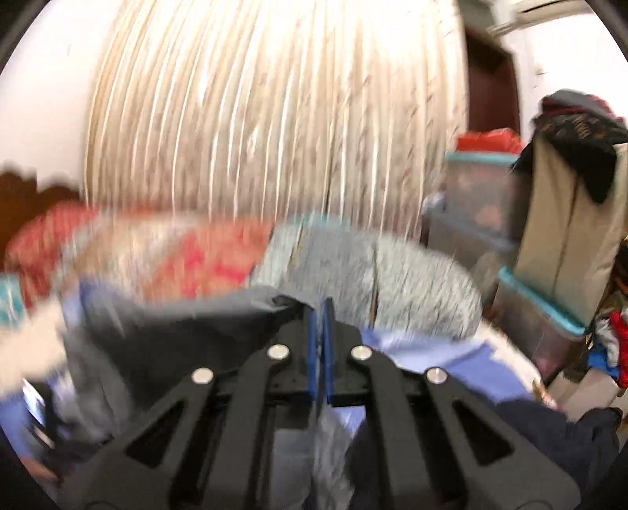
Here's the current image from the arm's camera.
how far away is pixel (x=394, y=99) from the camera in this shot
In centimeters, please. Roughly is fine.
92
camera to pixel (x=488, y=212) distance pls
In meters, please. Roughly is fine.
0.76
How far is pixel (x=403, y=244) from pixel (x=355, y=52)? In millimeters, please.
931
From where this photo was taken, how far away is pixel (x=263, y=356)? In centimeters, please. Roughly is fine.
7
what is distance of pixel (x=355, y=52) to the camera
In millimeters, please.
844
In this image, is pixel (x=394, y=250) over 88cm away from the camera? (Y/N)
N
